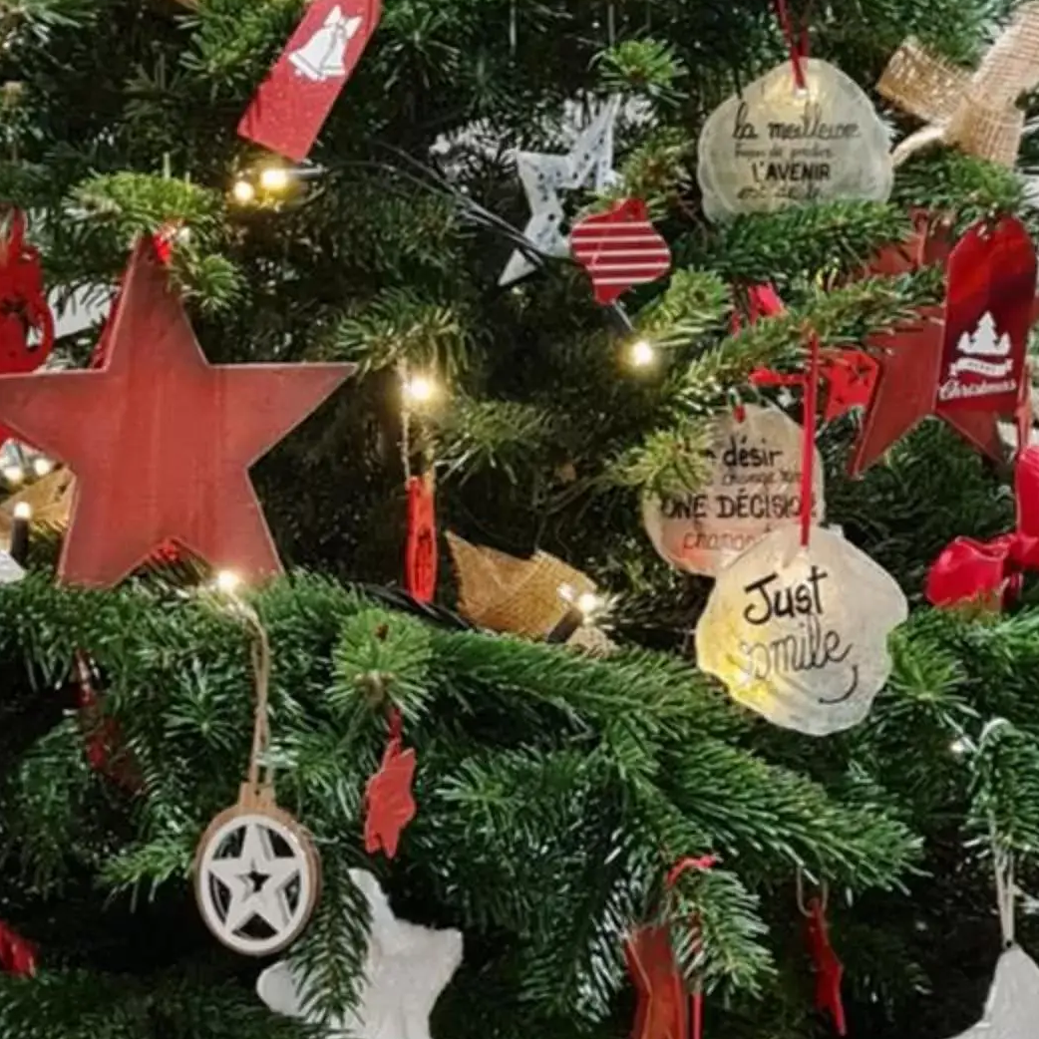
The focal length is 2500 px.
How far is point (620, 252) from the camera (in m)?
1.006
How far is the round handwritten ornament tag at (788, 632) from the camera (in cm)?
93.3
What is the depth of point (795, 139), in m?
1.039
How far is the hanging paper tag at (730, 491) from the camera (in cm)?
99.9
